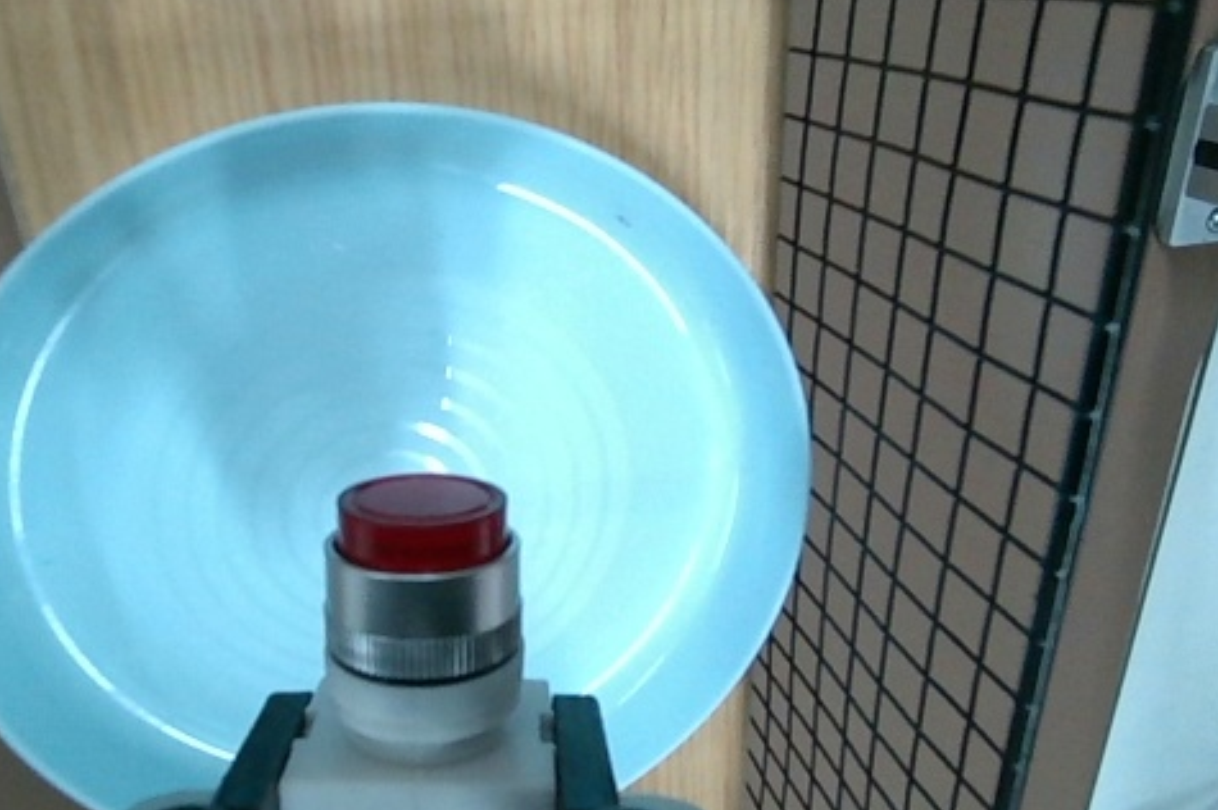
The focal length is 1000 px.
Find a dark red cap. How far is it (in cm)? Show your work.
Pixel: (421, 524)
Edge pixels: (339, 524), (506, 524)
Size in the image = 506 - 339 = 167 px
Real size ≈ 2.2 cm
Distance = focal length × real size / size in the image = 1000 × 2.2 / 167 = 13.2 cm
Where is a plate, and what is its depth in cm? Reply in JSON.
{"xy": [178, 426], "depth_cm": 20.7}
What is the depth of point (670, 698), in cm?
24.5
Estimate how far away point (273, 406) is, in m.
0.210
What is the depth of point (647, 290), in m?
0.208
